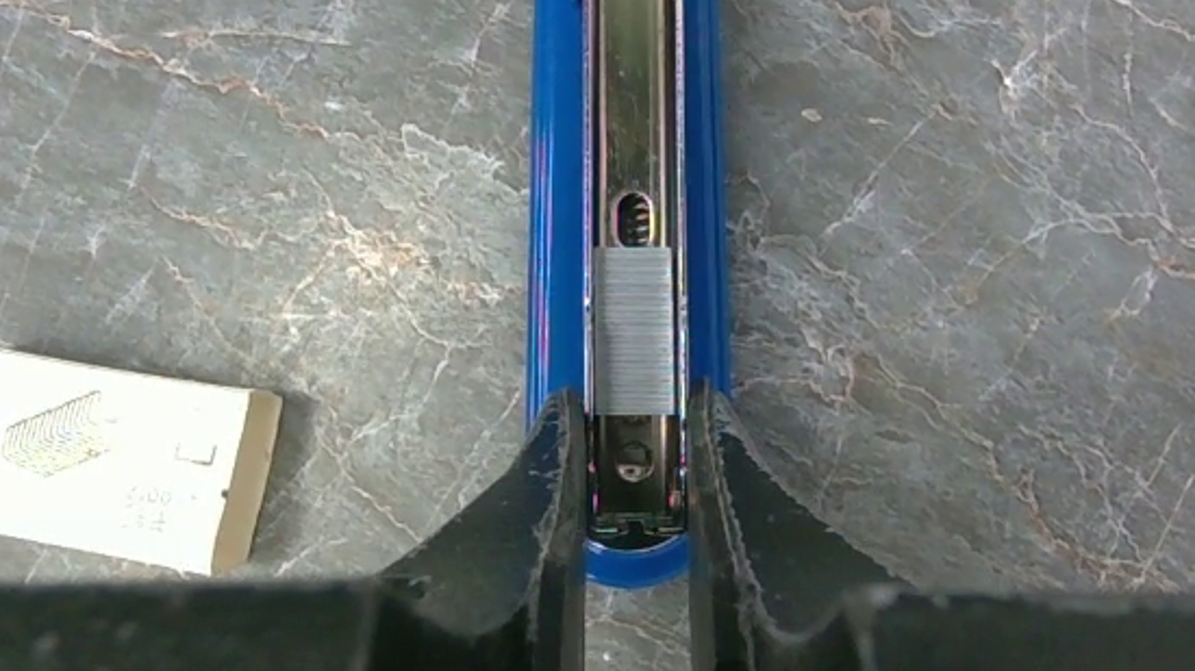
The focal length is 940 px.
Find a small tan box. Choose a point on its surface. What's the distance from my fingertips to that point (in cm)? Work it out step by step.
Where the fingertips would meet: pixel (643, 411), depth ≈ 15.0 cm
Small tan box: pixel (72, 454), depth ≈ 15.6 cm
Ahead = object depth − fingertip depth = 15.6 − 15.0 = 0.6 cm
Right of the fingertips ≈ -9.6 cm
Down from the fingertips ≈ 0.8 cm
Straight-line distance = √(ahead² + right² + down²) = √(0.6² + (-9.6)² + 0.8²) = 9.7 cm
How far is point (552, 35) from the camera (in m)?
0.158
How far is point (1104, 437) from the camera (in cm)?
17.1
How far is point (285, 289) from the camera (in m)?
0.175
